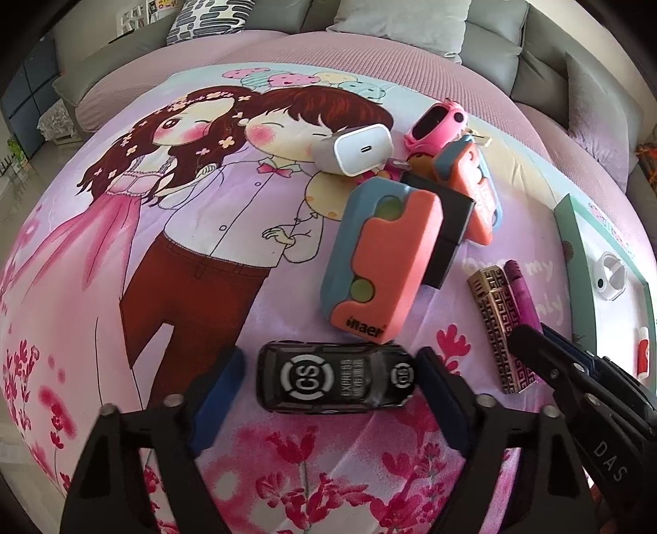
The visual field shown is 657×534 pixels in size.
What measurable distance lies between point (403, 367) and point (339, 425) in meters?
0.040

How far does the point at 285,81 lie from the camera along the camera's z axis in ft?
0.749

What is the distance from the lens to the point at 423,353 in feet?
0.334

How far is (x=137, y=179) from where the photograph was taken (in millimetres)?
153

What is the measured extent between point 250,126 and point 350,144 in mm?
108

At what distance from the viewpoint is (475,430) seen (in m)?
0.059

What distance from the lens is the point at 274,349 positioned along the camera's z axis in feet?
0.320

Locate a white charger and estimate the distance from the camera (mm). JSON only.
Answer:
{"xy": [357, 149], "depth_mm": 139}

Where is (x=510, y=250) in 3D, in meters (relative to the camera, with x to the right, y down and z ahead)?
(0.142, -0.025, 0.158)

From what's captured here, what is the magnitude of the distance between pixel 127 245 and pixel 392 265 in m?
0.164

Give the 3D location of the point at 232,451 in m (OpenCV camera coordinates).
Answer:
(-0.045, 0.079, 0.093)

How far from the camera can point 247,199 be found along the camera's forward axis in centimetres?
15.4

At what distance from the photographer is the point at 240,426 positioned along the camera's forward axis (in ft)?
0.326

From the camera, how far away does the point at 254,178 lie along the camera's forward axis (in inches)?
6.42

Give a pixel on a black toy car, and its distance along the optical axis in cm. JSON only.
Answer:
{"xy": [335, 377], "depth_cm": 9.1}

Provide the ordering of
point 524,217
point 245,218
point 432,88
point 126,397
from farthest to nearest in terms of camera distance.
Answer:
point 432,88, point 524,217, point 245,218, point 126,397

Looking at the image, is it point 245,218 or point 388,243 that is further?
point 245,218

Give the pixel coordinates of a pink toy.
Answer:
(435,125)

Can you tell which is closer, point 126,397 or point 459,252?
point 126,397

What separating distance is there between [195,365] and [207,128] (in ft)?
0.657
